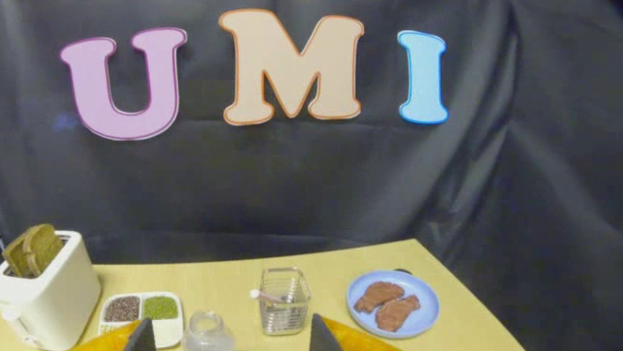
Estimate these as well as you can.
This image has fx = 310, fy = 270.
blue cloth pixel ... no blue cloth in this image
